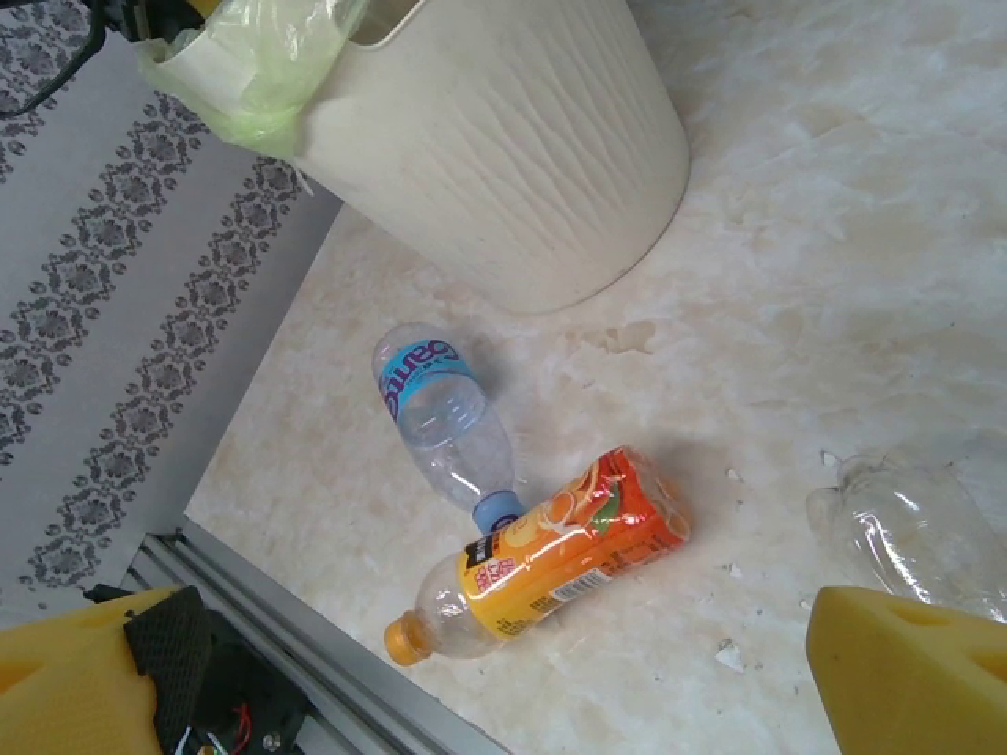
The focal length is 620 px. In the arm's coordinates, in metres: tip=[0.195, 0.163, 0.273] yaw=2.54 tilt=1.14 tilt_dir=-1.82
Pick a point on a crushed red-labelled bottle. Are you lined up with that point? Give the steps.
Crushed red-labelled bottle: at (921, 541)
Going straight down, the gripper lands at: (861, 723)
Offset right in the picture ≈ 0.048 m
Offset up in the picture ≈ 0.068 m
Picture right, in the arm's axes = (cos(yaw), sin(yaw)) = (cos(2.54), sin(2.54)) = (-0.824, 0.566)
Picture up, in the arm's axes = (-sin(yaw), cos(yaw)) = (-0.566, -0.824)
Move = offset right × picture right + offset up × picture up = 0.048 × (-0.824, 0.566) + 0.068 × (-0.566, -0.824) = (-0.078, -0.029) m
New position = tip + move = (0.195, 0.163) + (-0.078, -0.029) = (0.117, 0.134) m
Length of the move = √((-0.078)² + (-0.029)²) = 0.083 m
Lined up (within 0.02 m)? 0.083 ≥ 0.02, so no
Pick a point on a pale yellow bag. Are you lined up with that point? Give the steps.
Pale yellow bag: at (254, 79)
Going straight down, the gripper lands at: (861, 723)
Offset right in the picture ≈ -0.135 m
Offset up in the picture ≈ 0.259 m
Picture right, in the arm's axes = (cos(yaw), sin(yaw)) = (cos(2.54), sin(2.54)) = (-0.824, 0.566)
Picture up, in the arm's axes = (-sin(yaw), cos(yaw)) = (-0.566, -0.824)
Move = offset right × picture right + offset up × picture up = -0.135 × (-0.824, 0.566) + 0.259 × (-0.566, -0.824) = (-0.035, -0.290) m
New position = tip + move = (0.195, 0.163) + (-0.035, -0.290) = (0.160, -0.127) m
Length of the move = √((-0.035)² + (-0.290)²) = 0.292 m
Lined up (within 0.02 m)? 0.292 ≥ 0.02, so no
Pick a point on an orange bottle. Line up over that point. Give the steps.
Orange bottle: at (551, 552)
Going straight down, the gripper lands at: (861, 723)
Offset right in the picture ≈ -0.119 m
Offset up in the picture ≈ 0.085 m
Picture right, in the arm's axes = (cos(yaw), sin(yaw)) = (cos(2.54), sin(2.54)) = (-0.824, 0.566)
Picture up, in the arm's axes = (-sin(yaw), cos(yaw)) = (-0.566, -0.824)
Move = offset right × picture right + offset up × picture up = -0.119 × (-0.824, 0.566) + 0.085 × (-0.566, -0.824) = (0.050, -0.137) m
New position = tip + move = (0.195, 0.163) + (0.050, -0.137) = (0.245, 0.026) m
Length of the move = √(0.050² + (-0.137)²) = 0.146 m
Lined up already (within 0.02 m)? 0.146 ≥ 0.02, so no
